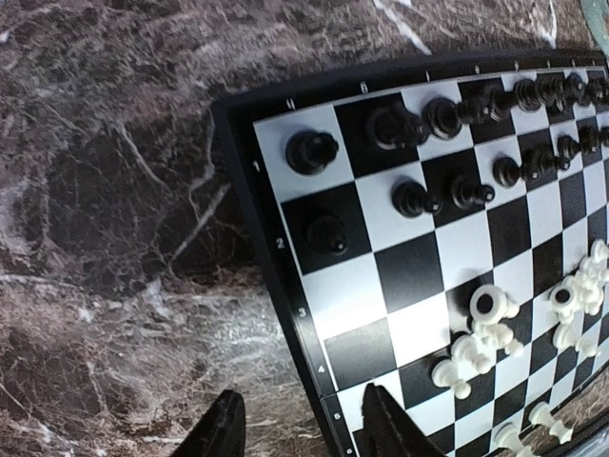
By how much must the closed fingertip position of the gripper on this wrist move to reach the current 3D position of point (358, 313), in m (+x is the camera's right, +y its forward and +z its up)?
(0.025, 0.048, 0.017)

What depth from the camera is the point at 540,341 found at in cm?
16.5

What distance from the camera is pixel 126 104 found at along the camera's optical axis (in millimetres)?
127

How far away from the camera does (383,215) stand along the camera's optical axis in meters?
0.135

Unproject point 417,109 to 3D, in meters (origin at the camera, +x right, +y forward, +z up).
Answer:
(0.053, 0.129, 0.052)

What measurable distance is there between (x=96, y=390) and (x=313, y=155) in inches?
6.73

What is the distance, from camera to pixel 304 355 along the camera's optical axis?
14.1 centimetres

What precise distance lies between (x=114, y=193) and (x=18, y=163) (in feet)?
0.204

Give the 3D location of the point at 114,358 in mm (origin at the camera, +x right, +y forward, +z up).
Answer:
(-96, 145, -68)

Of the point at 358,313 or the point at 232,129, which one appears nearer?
the point at 232,129

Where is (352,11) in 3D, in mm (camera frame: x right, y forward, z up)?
(28, 134, 107)

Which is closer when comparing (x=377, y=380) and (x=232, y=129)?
(x=232, y=129)

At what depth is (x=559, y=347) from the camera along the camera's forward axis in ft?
0.534

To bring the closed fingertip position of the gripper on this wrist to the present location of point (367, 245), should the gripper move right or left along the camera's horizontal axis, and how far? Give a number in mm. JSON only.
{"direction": "right", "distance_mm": 28}

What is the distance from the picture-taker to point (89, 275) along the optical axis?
0.137 m

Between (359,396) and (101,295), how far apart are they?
138 millimetres

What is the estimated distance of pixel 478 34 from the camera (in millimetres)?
144

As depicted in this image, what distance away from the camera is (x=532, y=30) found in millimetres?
148

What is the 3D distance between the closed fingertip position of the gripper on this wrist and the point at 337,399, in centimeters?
6.5

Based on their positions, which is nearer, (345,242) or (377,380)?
(345,242)

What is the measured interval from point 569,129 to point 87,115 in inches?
10.43

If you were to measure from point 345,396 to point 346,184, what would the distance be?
0.103 metres

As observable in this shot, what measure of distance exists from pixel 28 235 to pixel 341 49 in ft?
0.595

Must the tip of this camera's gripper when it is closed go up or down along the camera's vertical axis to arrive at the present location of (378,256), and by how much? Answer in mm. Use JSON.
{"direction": "up", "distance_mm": 43}

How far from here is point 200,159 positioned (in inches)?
5.39
